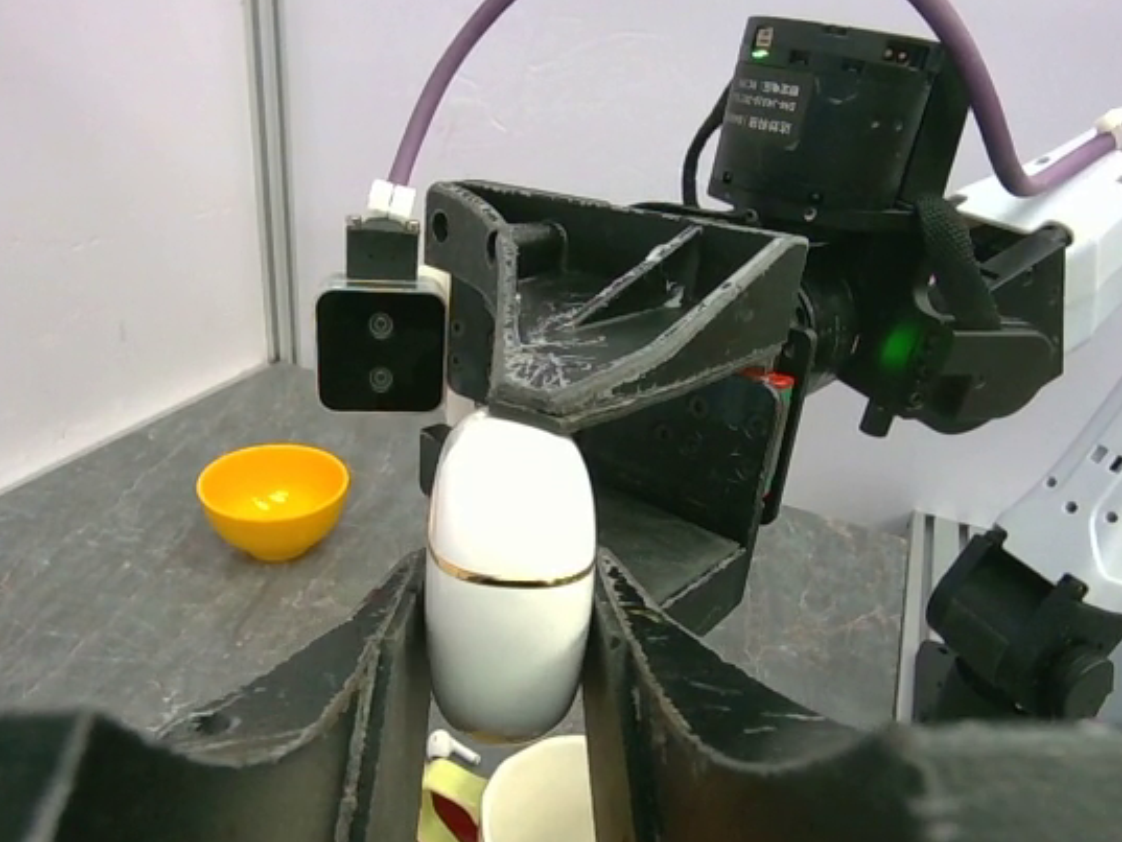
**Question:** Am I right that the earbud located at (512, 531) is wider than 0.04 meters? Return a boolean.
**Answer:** False

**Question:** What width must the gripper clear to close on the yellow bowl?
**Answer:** Side to side, the width of the yellow bowl is about 0.106 meters.

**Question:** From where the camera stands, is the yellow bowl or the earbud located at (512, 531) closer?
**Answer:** When the yellow bowl and the earbud located at (512, 531) are compared by distance to the camera, the closer is the earbud.

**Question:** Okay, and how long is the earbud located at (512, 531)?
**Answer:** The estimated length of the earbud located at (512, 531) is 0.048 meters.

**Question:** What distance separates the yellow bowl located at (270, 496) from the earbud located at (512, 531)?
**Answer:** The actual distance between the yellow bowl located at (270, 496) and the earbud located at (512, 531) is close to 0.579 meters.

